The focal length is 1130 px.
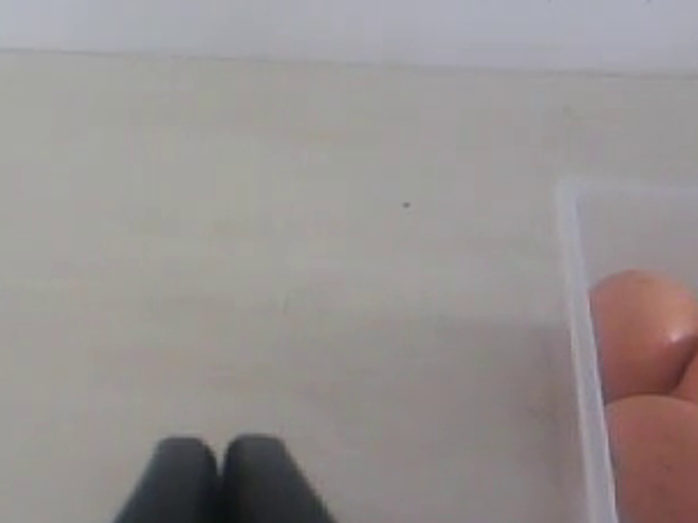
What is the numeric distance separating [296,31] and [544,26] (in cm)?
14.3

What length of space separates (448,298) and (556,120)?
0.191 metres

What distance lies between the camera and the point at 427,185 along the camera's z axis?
567 mm

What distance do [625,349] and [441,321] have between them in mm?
101

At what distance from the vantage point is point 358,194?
0.558 m

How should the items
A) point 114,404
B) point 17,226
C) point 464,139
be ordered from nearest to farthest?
point 114,404 < point 17,226 < point 464,139

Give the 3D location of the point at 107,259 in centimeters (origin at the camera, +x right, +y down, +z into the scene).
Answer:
(-10.8, -0.1, 49.9)

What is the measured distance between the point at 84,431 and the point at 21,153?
8.99 inches

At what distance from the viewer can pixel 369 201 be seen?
551 mm

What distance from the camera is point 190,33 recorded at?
26.83 inches

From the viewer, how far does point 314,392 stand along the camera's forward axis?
0.427m

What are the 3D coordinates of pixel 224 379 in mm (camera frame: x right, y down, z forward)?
(-47, 45, 431)

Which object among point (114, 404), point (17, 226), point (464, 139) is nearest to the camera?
point (114, 404)

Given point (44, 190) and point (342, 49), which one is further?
point (342, 49)

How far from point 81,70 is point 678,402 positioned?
441mm

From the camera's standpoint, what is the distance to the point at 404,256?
0.510 metres

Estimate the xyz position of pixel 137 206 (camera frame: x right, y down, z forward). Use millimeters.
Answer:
(-102, -27, 539)

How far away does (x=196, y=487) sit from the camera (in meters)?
0.102

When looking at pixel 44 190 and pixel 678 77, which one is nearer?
pixel 44 190

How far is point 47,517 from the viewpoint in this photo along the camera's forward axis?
1.198 feet

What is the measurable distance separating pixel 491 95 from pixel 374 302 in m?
0.224

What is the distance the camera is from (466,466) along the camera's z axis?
15.63 inches

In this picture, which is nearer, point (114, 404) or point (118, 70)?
point (114, 404)
